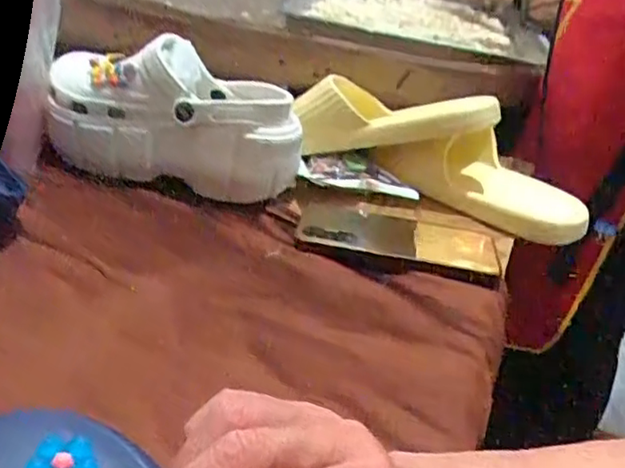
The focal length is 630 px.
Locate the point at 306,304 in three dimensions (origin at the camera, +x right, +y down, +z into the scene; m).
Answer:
(-0.004, 0.050, 0.444)

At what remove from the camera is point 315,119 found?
0.605 metres

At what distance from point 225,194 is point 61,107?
16.6 centimetres

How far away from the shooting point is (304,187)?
1.886ft

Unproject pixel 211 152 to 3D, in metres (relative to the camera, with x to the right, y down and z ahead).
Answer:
(-0.086, -0.070, 0.537)

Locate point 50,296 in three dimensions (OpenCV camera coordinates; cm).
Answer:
(-17.5, 4.2, 42.3)

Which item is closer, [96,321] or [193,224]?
[96,321]

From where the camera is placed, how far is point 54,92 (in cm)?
56.4

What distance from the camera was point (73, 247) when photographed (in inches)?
18.35

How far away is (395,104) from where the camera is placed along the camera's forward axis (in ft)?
2.292

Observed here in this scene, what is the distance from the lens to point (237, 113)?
524mm

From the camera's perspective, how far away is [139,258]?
468 mm

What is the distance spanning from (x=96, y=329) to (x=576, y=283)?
24.98 inches

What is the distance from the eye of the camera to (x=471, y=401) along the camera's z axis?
388mm

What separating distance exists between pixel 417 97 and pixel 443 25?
513 millimetres

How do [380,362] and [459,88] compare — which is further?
[459,88]

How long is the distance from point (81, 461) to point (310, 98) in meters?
0.427

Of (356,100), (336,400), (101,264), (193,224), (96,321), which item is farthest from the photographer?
(356,100)

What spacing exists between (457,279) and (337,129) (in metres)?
0.202

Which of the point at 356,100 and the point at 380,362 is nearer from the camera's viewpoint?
the point at 380,362

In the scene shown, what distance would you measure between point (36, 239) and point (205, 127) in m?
0.160

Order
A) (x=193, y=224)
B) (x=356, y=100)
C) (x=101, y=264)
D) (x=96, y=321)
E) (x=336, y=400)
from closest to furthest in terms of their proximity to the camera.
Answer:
(x=336, y=400), (x=96, y=321), (x=101, y=264), (x=193, y=224), (x=356, y=100)

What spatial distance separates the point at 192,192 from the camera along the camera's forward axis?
0.555 metres
